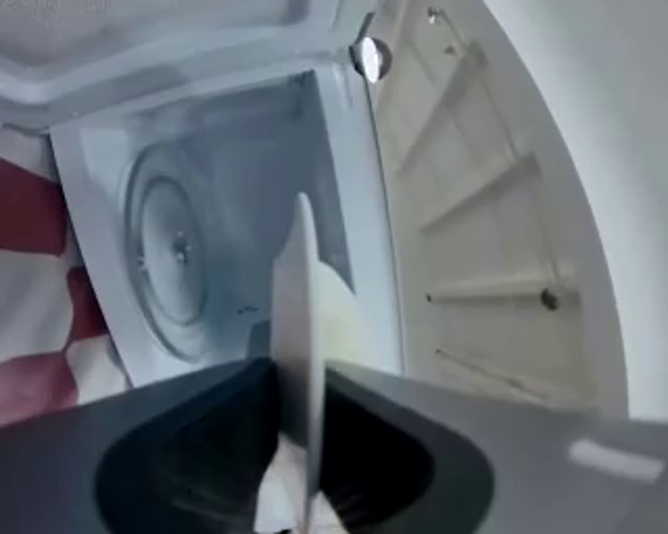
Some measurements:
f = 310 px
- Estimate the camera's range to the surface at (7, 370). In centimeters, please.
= 13.6
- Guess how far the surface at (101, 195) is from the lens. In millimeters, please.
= 209
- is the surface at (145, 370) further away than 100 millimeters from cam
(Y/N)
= Y
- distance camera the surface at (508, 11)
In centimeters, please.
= 129.8
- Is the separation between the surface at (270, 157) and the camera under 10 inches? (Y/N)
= N
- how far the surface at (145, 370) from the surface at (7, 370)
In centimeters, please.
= 13.4
